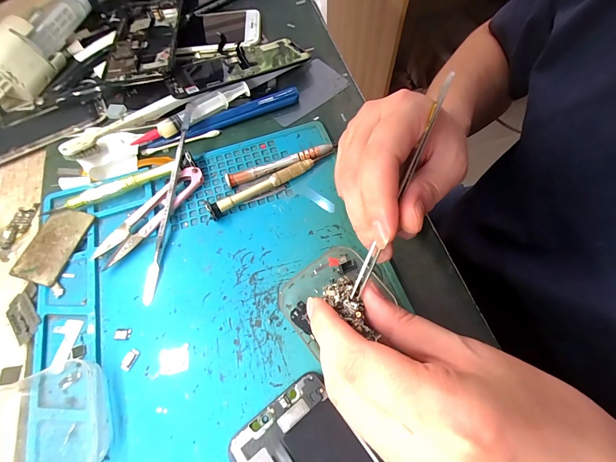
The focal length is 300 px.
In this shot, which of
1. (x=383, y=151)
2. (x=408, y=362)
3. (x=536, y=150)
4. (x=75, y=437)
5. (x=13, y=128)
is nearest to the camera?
(x=408, y=362)

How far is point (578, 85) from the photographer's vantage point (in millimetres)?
206

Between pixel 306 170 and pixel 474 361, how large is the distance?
177 millimetres

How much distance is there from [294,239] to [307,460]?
0.138 m

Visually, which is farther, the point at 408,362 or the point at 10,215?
the point at 10,215

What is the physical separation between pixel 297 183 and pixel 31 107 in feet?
0.909

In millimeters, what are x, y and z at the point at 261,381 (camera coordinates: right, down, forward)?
(-29, 95, 190)

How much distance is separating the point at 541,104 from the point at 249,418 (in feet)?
1.017

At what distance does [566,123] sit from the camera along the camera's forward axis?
0.703ft

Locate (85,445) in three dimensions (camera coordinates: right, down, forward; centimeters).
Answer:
(-13.0, 12.5, 17.6)

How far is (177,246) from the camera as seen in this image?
9.17 inches

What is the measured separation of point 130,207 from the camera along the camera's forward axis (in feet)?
0.810

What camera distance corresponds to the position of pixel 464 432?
0.340ft

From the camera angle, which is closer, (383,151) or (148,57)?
(383,151)

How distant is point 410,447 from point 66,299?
237mm

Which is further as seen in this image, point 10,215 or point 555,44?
point 10,215

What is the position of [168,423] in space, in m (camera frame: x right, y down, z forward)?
(-0.084, 0.116, 0.181)

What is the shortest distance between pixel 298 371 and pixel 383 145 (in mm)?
145

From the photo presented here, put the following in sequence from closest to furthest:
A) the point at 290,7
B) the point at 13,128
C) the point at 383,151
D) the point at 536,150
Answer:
the point at 383,151
the point at 536,150
the point at 13,128
the point at 290,7

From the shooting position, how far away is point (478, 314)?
203 millimetres

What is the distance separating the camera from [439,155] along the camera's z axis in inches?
7.06

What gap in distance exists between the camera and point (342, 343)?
134mm

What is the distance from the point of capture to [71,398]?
0.190 m
